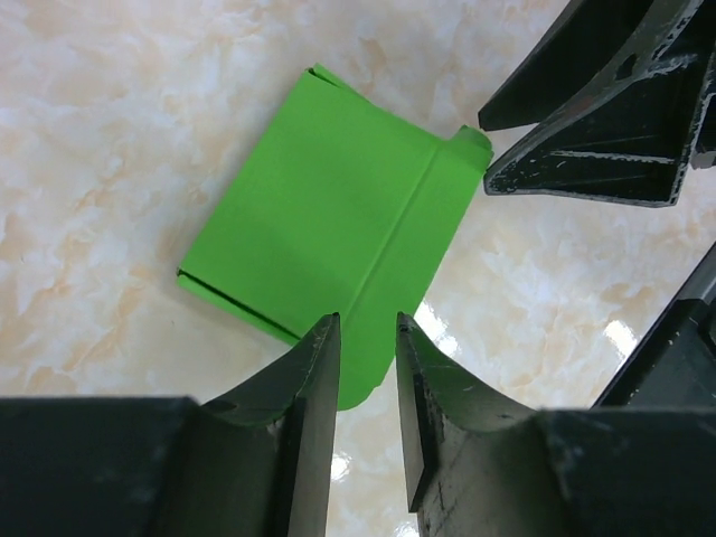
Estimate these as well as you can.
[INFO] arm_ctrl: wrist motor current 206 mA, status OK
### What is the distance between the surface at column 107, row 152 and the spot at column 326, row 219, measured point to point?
4.4 inches

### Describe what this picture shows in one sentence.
A flat green folded object lies on a marbled cream surface, with black gripper fingers at the bottom edge and another black jaw-like part touching its corner at the upper right.

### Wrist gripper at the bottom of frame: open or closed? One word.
Open

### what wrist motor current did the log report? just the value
206 mA

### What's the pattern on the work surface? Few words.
Mottled cream and tan, marble-like

